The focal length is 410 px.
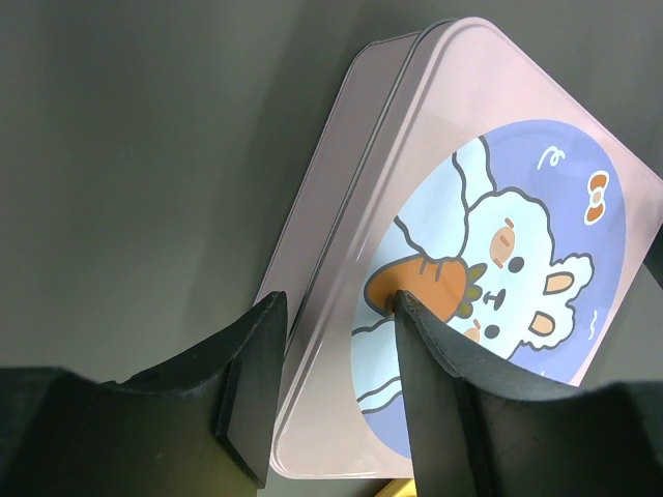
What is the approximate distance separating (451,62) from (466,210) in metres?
0.05

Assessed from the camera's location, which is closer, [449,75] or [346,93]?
[449,75]

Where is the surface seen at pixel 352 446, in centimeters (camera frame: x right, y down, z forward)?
(0.6, 8.0, 16.2)

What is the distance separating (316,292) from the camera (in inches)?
5.68

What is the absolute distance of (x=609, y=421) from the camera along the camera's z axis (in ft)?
0.11

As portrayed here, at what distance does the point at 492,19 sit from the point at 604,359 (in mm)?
303

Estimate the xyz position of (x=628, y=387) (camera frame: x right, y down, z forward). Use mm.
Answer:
(24, 11, 33)

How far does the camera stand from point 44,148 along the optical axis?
0.449 feet

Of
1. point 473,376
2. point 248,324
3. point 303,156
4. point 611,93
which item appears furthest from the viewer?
point 611,93

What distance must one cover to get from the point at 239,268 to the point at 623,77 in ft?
0.86

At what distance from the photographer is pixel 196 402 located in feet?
0.20

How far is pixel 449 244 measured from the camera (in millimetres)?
153

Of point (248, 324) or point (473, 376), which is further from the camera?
point (248, 324)

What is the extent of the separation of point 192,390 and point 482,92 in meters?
0.13

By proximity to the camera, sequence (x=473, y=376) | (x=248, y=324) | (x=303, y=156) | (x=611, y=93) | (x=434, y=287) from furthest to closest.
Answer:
1. (x=611, y=93)
2. (x=303, y=156)
3. (x=434, y=287)
4. (x=248, y=324)
5. (x=473, y=376)

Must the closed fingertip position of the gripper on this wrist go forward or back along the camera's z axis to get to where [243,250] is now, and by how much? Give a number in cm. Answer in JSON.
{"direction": "forward", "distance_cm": 2.9}

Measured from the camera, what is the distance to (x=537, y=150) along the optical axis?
0.523 ft

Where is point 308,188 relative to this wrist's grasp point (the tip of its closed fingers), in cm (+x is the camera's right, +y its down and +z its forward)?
(-1.3, -4.5, 2.3)

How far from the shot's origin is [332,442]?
157 mm

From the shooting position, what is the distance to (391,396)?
163mm

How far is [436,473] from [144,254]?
13.3 centimetres

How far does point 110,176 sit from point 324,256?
8.4cm

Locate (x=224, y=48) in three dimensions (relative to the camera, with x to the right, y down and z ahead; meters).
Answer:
(-0.042, -0.076, 0.152)

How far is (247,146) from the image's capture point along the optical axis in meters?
0.17

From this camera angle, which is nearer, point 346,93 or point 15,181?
point 15,181

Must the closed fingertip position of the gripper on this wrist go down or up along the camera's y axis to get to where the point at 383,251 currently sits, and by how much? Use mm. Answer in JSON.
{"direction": "up", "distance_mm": 18}

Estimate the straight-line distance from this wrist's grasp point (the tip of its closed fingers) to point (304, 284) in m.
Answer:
0.01
